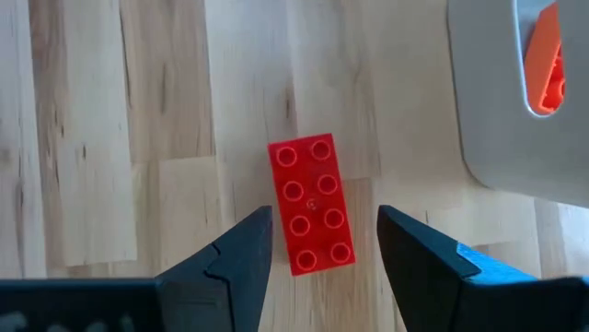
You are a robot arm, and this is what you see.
Q1. In the tool frame, what is the left/right and up/down move toward the red block located at x=304, y=158?
A1. left 0.9 centimeters and up 1.2 centimeters

Q2. How far forward is the red block located at x=304, y=158, measured from the fingertips along where the gripper points?
A2. 3.2 centimeters

